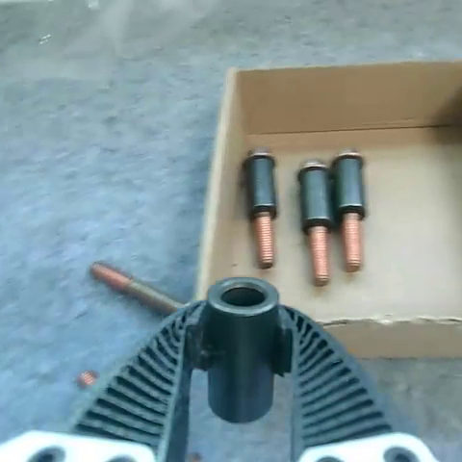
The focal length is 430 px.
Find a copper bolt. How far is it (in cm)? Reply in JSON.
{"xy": [317, 233], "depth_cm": 22.5}
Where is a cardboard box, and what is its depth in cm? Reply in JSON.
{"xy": [460, 276], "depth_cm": 21.8}
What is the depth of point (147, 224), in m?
0.252
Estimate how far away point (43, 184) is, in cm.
27.7
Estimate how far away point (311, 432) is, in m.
0.082
